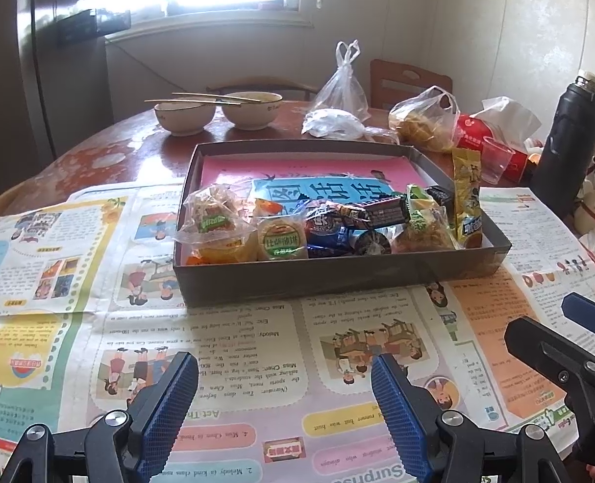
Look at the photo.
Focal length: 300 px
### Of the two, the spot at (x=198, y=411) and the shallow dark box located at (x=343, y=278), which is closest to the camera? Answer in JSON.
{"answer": "spot at (x=198, y=411)"}

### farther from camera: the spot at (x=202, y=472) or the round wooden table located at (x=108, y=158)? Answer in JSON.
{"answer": "round wooden table located at (x=108, y=158)"}

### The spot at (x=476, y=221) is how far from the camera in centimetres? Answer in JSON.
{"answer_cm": 24.3}

